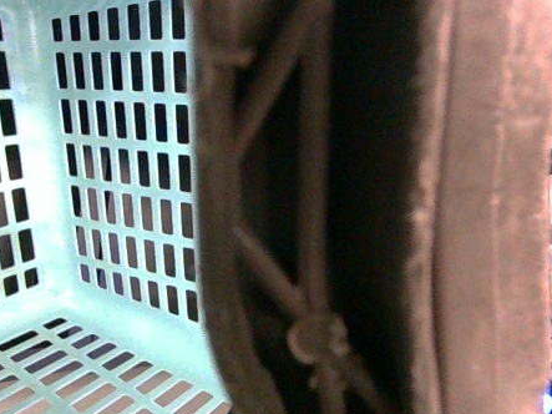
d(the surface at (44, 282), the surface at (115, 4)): 7.6 in
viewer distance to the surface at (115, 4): 10.6 in
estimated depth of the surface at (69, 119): 12.6 in
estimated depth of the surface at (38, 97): 12.5 in
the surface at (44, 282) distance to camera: 13.6 in
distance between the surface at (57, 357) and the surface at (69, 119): 5.8 in
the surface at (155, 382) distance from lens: 11.3 in
